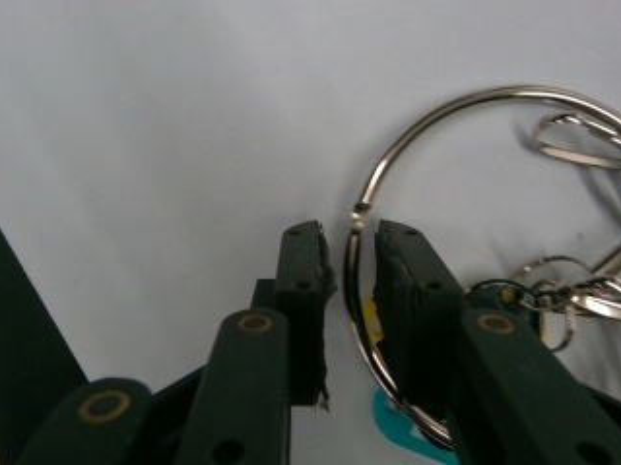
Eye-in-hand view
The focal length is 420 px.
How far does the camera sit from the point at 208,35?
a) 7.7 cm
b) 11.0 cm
b
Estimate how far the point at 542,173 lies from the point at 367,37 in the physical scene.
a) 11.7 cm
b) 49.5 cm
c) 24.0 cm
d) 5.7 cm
d
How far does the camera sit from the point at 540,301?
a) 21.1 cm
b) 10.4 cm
b
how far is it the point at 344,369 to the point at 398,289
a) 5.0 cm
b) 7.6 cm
a
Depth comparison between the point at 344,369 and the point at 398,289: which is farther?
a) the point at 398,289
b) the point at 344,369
b
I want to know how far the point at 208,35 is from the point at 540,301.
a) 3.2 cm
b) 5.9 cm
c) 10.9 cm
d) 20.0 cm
c
